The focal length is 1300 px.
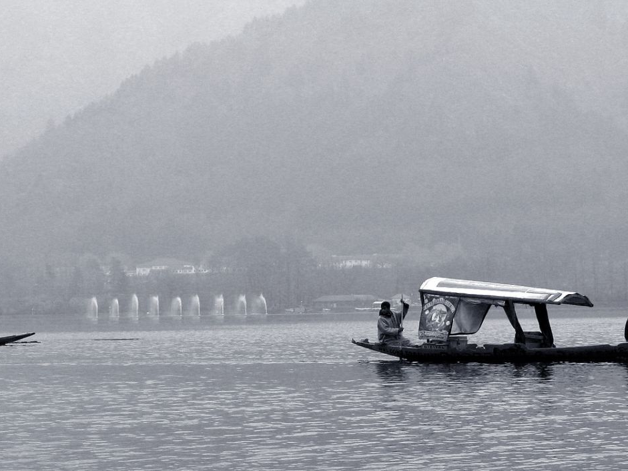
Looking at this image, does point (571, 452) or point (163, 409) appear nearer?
point (571, 452)

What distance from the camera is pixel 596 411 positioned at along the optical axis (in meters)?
60.1

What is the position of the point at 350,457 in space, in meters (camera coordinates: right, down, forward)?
(1.30, 7.91, 46.28)

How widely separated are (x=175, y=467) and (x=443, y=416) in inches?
707

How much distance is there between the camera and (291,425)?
56841mm

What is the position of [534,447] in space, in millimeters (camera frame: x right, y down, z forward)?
(8126, 7826, 48187)

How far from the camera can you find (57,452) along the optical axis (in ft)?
160

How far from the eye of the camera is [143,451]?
160 ft

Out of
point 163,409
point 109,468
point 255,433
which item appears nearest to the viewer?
point 109,468

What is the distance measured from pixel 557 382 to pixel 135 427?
29.3 m

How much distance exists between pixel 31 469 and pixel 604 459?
19.7 meters

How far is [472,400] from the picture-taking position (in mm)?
66097

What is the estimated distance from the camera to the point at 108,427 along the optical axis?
57.3 m

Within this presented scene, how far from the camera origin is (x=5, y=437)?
54149mm

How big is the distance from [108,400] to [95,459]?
81.5 feet

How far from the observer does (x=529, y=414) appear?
59.2m

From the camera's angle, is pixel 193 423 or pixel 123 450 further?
pixel 193 423

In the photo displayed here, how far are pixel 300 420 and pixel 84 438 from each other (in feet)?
34.4

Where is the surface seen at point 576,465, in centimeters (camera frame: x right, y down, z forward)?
(880, 770, 4386)

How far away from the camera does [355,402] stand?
67038mm

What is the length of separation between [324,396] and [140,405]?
10214 mm

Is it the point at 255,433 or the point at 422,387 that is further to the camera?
the point at 422,387

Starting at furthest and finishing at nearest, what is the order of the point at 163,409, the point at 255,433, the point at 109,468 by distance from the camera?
the point at 163,409 → the point at 255,433 → the point at 109,468
